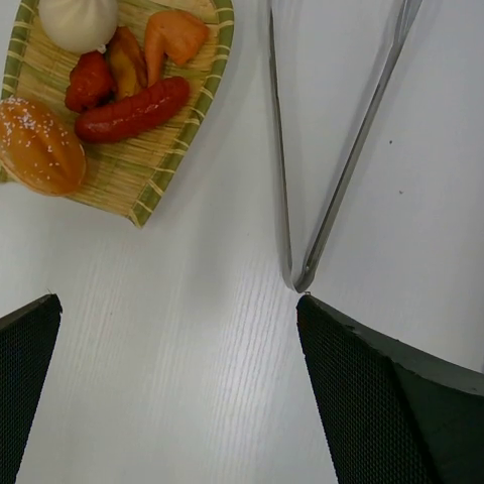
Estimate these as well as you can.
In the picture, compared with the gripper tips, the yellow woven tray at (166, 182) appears higher.
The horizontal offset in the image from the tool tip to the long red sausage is 36 mm to the left.
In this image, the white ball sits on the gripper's left.
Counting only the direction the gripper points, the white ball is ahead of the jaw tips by 227 mm.
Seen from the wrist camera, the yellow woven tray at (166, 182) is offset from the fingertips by 10 mm to the left.
